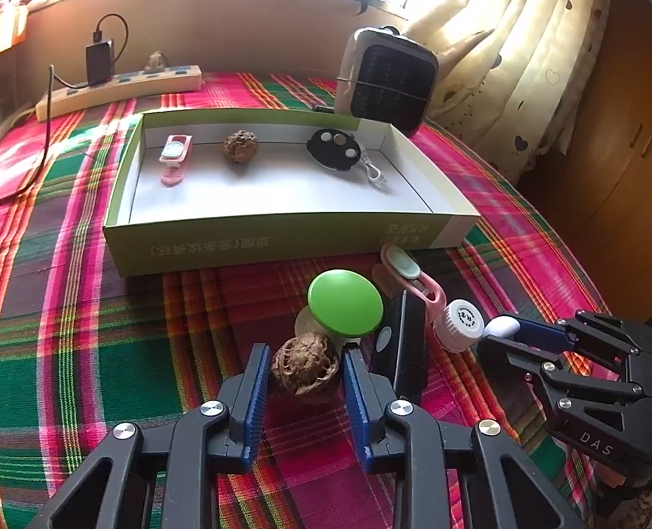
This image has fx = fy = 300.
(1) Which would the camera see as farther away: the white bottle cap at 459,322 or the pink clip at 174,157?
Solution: pink clip
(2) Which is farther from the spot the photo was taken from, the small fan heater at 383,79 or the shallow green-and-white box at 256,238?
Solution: small fan heater
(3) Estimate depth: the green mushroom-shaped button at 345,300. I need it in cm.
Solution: 12.3
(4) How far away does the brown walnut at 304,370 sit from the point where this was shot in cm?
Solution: 10.3
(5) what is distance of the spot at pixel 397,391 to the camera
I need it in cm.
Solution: 10.4
